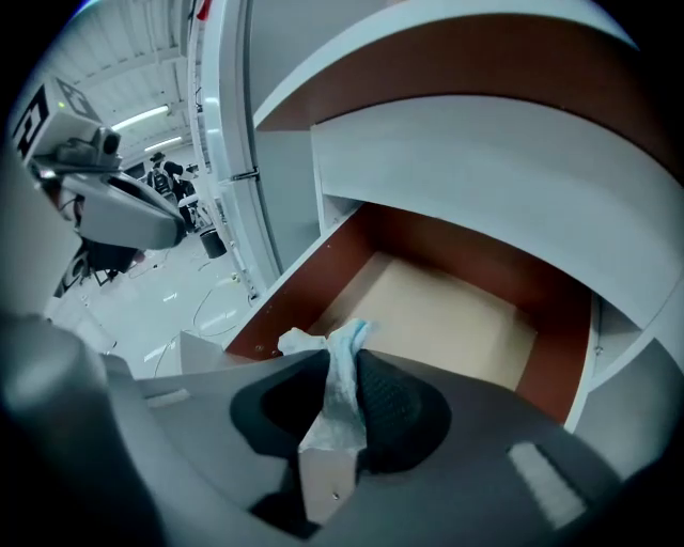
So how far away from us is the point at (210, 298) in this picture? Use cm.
Somewhere near 100.3 cm.
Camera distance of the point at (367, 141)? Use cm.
About 10.4 cm.
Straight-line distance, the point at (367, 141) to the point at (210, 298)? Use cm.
About 140.5 cm.
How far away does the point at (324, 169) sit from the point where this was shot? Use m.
It's 0.157 m away.
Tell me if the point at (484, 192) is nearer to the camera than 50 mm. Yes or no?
no
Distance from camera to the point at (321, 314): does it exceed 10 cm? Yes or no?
yes
